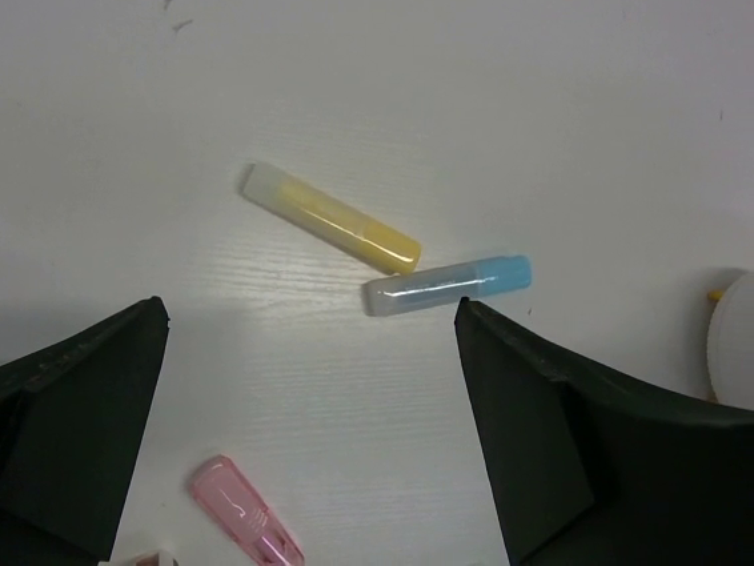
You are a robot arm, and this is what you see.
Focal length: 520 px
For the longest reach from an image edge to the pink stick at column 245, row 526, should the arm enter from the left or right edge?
right

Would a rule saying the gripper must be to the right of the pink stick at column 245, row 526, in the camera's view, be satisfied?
yes

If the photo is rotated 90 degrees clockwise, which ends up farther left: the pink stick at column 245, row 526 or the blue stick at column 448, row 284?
the pink stick

